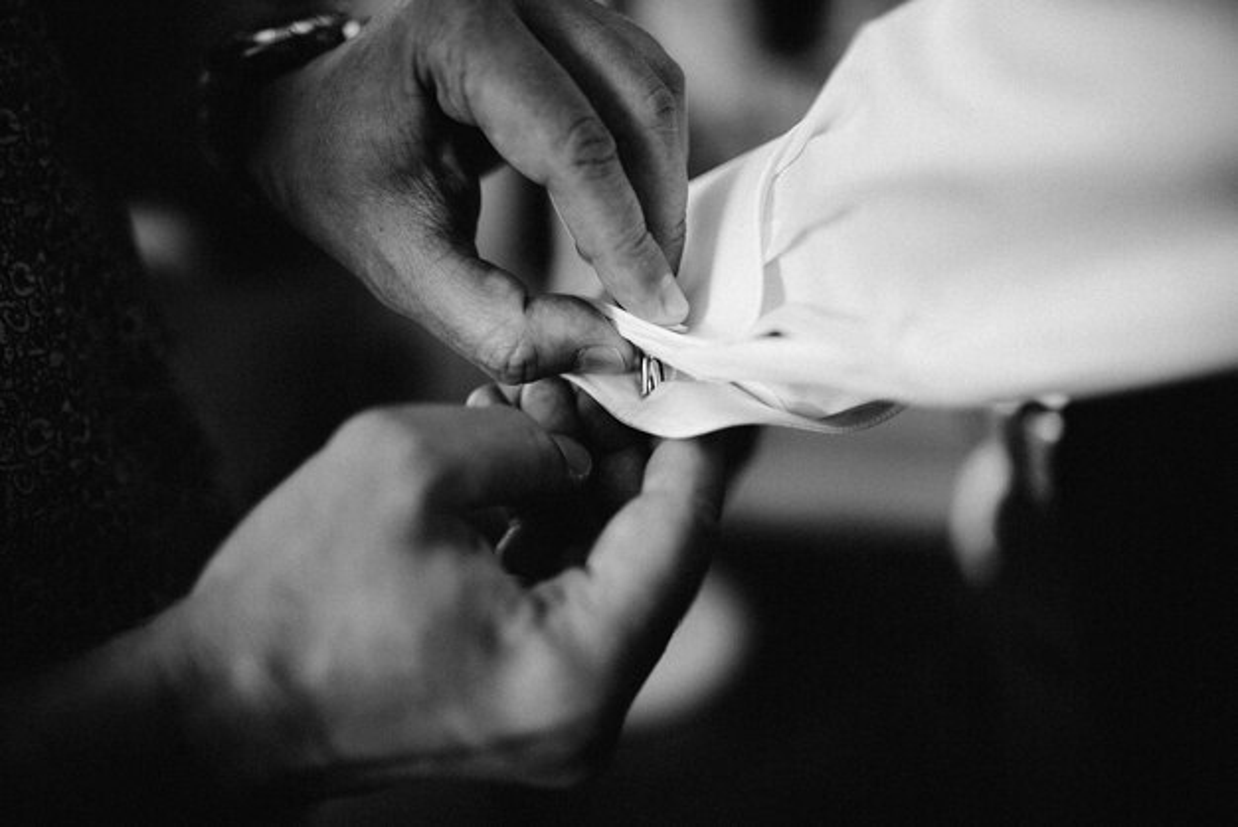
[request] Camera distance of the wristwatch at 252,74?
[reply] 310 mm.
